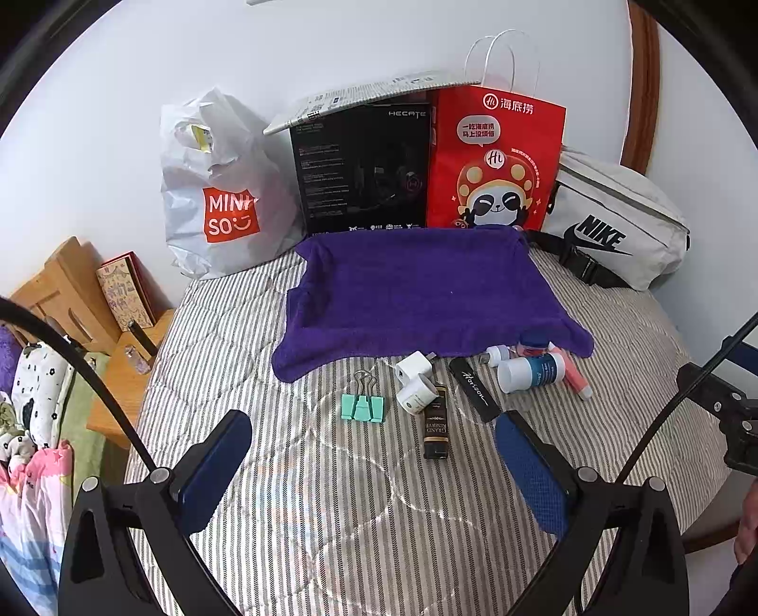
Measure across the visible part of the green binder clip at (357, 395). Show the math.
True size ~ 4.0 cm
Opposite edges: (342, 395), (382, 396)
Size in pixels = sqrt((382 - 342)**2 + (396 - 395)**2) = 40 px
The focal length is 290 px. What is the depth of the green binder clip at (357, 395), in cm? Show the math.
Depth = focal length * true size / size in pixels = 290 * 4.0 / 40 = 29.0 cm
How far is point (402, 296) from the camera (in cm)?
38.8
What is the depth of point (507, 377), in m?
0.277
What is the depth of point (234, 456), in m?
0.089
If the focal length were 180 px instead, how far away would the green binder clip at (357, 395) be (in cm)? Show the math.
Depth = focal length * true size / size in pixels = 180 * 4.0 / 40 = 18.0 cm
